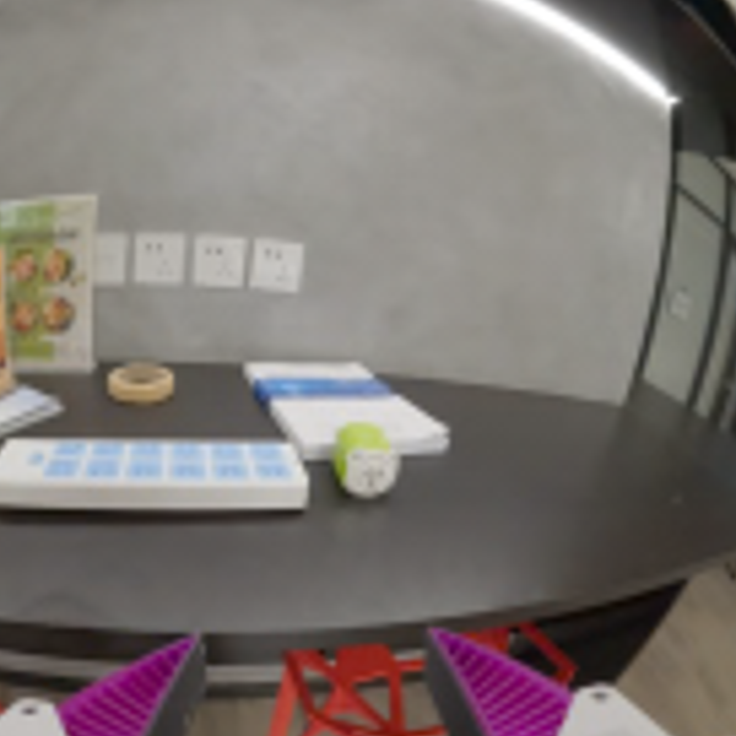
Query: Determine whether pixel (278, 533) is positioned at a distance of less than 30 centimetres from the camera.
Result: No.
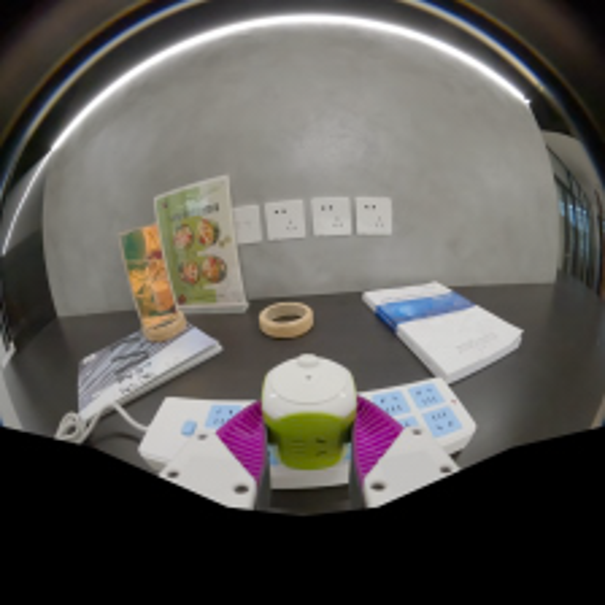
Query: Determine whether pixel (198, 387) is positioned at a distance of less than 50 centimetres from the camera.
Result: Yes.
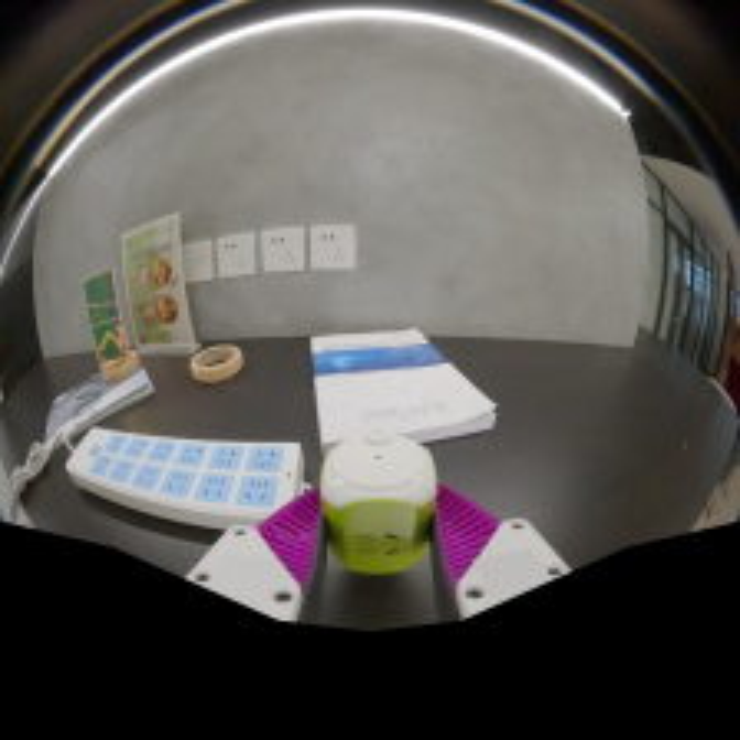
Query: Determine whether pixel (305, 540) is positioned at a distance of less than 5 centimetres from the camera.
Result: No.
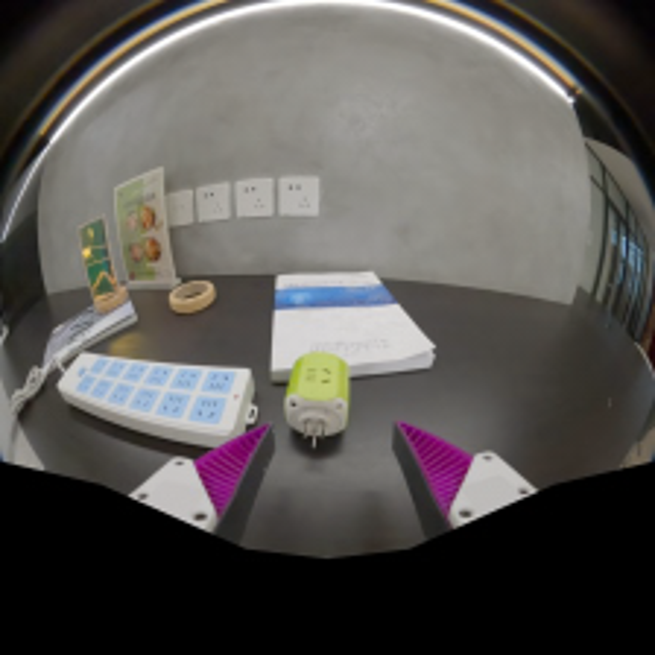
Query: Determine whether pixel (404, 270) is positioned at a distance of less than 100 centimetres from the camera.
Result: Yes.
